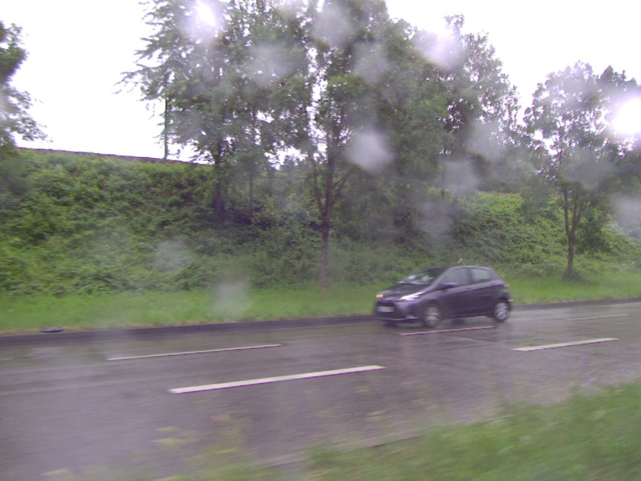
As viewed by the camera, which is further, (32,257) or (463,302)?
(32,257)

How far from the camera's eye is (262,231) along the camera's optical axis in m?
24.9

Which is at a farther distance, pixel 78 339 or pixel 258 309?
pixel 258 309

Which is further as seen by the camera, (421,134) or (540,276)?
(540,276)

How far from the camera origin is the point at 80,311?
12.2 m

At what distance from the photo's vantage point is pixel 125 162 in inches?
1063

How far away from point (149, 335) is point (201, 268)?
7948 millimetres

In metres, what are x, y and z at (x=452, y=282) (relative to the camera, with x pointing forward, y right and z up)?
(13.75, 3.30, -1.02)

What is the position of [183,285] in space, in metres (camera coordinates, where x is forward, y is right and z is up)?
(18.76, -4.87, -1.51)

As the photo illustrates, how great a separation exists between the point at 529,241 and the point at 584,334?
86.5 ft

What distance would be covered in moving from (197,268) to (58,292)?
4.81 m

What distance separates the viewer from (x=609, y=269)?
32.7 metres

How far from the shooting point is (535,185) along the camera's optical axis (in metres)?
26.5

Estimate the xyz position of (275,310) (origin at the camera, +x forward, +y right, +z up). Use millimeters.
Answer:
(14271, -1214, -1782)

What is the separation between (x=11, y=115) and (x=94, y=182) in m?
4.34

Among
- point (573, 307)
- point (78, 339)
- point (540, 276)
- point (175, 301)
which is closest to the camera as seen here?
point (78, 339)

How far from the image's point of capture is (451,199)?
35444mm

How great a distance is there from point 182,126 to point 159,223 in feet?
13.6

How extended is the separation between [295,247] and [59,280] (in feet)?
33.3

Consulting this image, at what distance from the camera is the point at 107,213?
22.2m

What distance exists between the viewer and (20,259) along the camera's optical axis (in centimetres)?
1750

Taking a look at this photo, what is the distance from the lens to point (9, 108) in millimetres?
19447

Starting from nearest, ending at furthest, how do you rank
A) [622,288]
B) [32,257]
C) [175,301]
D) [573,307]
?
[175,301] → [32,257] → [573,307] → [622,288]
